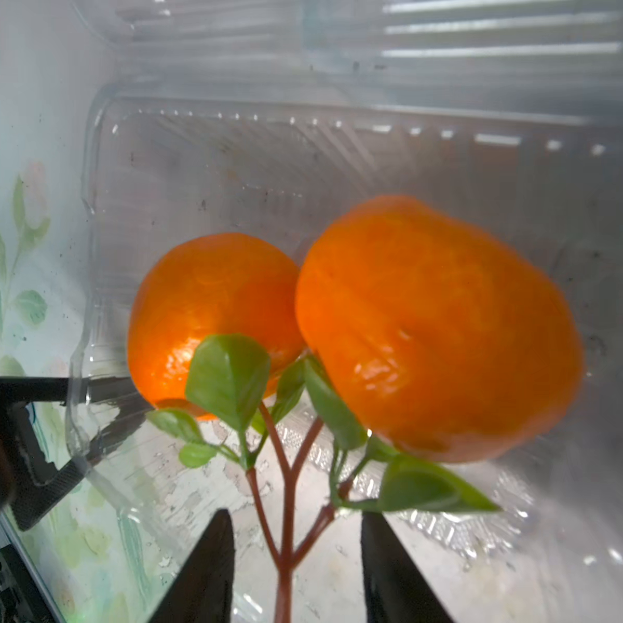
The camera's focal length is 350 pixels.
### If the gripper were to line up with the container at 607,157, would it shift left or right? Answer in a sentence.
Compared with the jaws, the container at 607,157 is off to the right.

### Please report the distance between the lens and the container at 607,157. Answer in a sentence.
From the lens, the container at 607,157 is about 0.091 metres away.

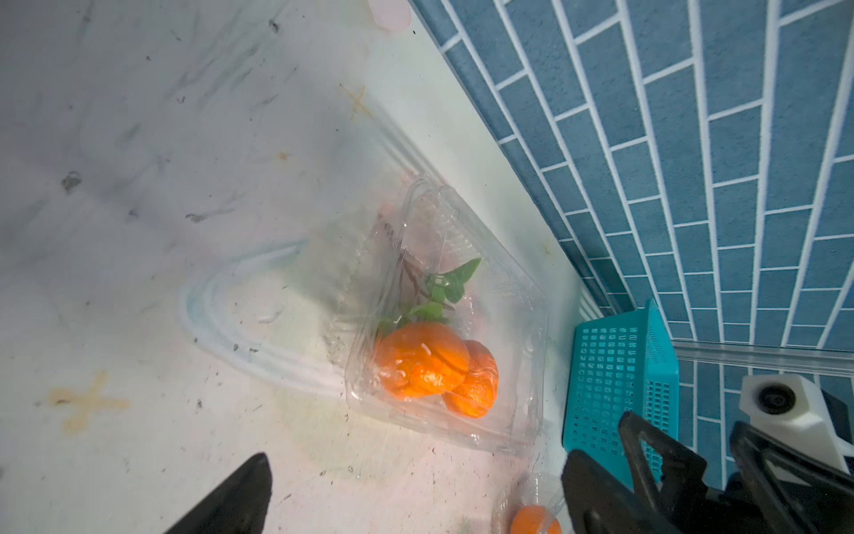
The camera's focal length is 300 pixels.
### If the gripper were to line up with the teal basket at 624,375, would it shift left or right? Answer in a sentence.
Compared with the jaws, the teal basket at 624,375 is off to the right.

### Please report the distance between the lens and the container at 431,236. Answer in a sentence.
From the lens, the container at 431,236 is about 0.271 metres away.

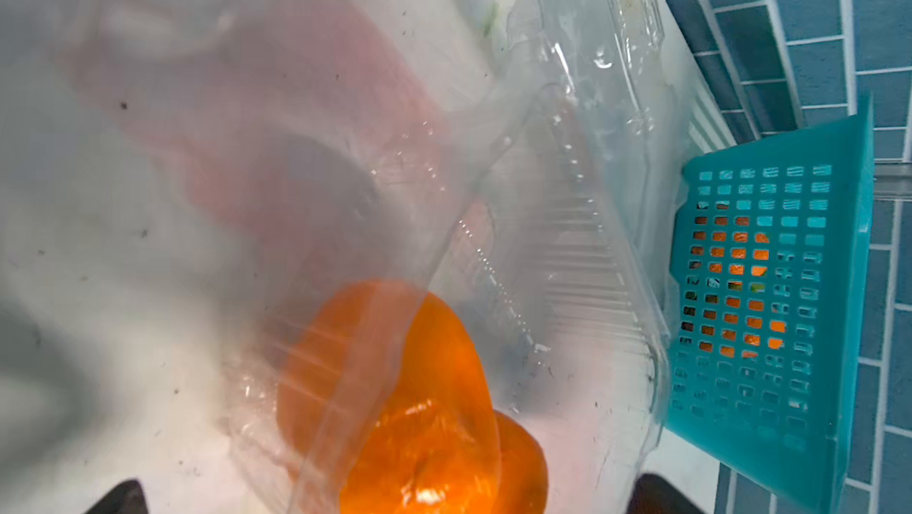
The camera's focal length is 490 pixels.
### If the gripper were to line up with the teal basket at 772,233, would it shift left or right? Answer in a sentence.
Compared with the jaws, the teal basket at 772,233 is off to the right.

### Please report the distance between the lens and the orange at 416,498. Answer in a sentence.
From the lens, the orange at 416,498 is about 0.096 metres away.

